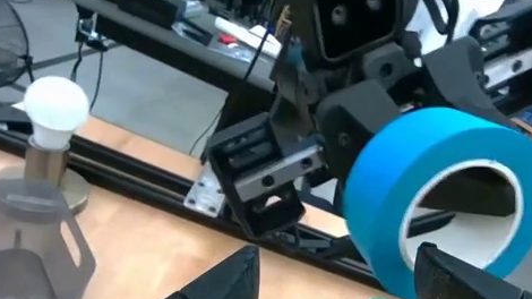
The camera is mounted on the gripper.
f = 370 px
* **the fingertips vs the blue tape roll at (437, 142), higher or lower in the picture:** lower
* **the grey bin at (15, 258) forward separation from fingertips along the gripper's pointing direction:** 21.0 cm
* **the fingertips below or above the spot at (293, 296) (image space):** above
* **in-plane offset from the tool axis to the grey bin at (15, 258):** left 28.7 cm and down 12.4 cm
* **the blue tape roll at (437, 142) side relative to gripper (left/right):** right
